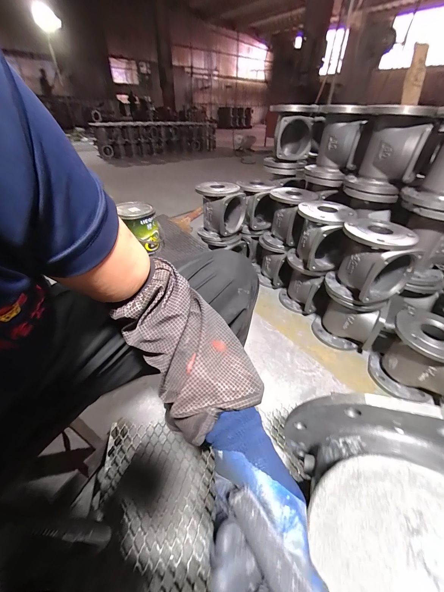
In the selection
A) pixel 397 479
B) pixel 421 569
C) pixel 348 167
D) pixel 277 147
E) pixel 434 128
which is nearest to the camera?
pixel 421 569

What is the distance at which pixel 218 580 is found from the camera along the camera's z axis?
0.601 ft

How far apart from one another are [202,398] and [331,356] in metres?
0.683

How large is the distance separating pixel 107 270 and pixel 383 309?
0.783m

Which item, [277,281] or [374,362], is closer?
[374,362]

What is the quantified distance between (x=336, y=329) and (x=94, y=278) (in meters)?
0.799

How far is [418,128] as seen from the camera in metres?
0.649

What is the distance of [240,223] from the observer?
1025 millimetres

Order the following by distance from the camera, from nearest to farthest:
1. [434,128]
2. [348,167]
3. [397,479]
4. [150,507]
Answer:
1. [397,479]
2. [150,507]
3. [434,128]
4. [348,167]

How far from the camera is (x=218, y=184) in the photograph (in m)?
0.973

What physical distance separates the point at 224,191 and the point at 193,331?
763 millimetres

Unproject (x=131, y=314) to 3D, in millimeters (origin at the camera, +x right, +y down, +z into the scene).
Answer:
(-103, 21, 274)

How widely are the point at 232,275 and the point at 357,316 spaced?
0.556m

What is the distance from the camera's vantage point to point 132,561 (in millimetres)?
431

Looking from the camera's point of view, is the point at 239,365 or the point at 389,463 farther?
the point at 389,463

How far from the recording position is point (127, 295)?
0.266 m

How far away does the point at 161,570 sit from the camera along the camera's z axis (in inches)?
16.82

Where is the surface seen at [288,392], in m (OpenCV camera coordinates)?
(0.194, 0.280, 0.700)

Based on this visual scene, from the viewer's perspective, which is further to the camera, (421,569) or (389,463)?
(389,463)

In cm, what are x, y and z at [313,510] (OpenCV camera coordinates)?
(11.1, 26.1, 29.2)

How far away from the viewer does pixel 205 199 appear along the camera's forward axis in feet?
3.274

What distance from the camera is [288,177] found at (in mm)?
1060

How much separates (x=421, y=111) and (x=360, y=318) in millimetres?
559
